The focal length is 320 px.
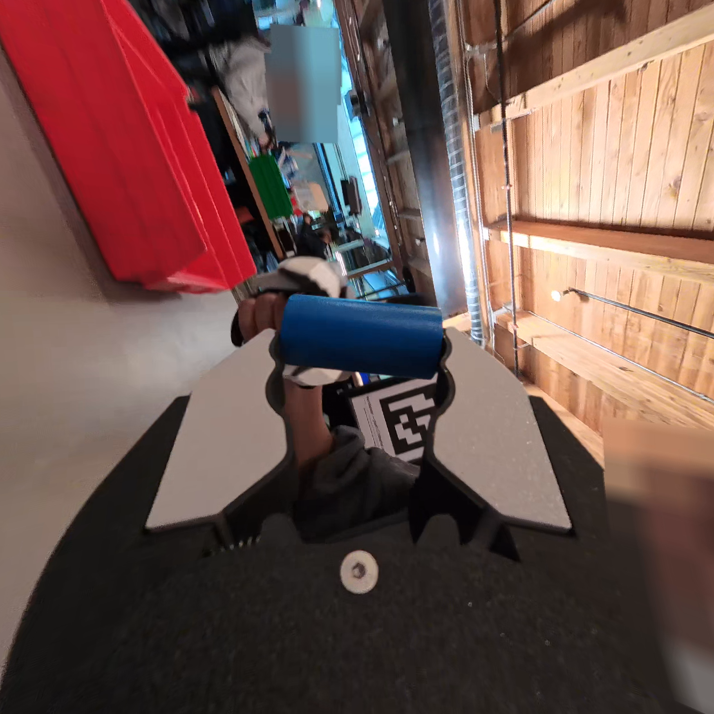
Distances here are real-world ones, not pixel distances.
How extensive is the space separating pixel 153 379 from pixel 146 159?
212 millimetres

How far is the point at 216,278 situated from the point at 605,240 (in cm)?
321.8

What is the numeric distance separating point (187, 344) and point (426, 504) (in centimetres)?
43.6

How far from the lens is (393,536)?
44.0 centimetres

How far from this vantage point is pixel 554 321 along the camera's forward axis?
3947 millimetres

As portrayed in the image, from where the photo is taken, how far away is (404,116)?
12.146 ft

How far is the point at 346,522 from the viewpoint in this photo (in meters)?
0.477

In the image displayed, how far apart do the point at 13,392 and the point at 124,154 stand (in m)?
0.232

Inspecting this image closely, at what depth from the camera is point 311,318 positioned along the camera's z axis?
0.119 metres

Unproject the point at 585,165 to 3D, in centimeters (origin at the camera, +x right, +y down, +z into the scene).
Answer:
(208.6, -175.3, 280.9)

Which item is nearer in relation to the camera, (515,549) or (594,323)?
(515,549)

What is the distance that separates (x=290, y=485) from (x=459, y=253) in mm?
4759

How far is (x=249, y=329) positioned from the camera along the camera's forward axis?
0.985 ft

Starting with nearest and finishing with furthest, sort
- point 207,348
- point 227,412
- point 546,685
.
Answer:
point 546,685, point 227,412, point 207,348

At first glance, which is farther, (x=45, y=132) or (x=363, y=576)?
(x=45, y=132)

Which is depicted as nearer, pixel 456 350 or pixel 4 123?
pixel 456 350

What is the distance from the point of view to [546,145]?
10.250ft

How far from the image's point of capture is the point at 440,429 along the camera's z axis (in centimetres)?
7.9

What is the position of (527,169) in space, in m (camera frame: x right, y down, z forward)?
(1.925, -2.110, 3.480)

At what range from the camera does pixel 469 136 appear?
3319mm

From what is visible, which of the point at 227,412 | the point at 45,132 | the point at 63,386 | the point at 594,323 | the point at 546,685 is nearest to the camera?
the point at 546,685

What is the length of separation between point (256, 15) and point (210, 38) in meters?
4.309

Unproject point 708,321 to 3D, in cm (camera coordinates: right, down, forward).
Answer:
(262.8, -26.5, 229.6)
